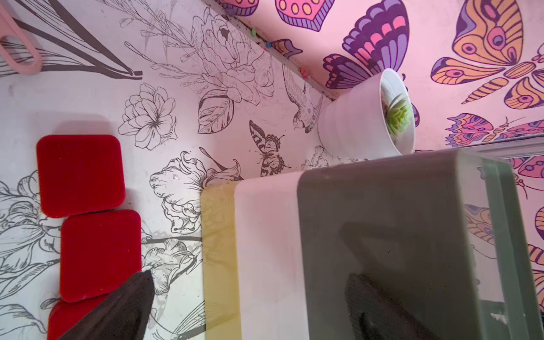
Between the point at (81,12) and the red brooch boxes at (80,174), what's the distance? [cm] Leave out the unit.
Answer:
14.2
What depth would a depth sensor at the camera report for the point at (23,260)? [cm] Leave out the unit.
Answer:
14.3
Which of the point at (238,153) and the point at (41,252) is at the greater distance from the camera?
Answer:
point at (238,153)
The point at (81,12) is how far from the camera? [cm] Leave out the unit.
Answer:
17.7
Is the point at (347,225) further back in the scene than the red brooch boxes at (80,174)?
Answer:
Nope
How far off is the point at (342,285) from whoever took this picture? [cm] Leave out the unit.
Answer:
10.4
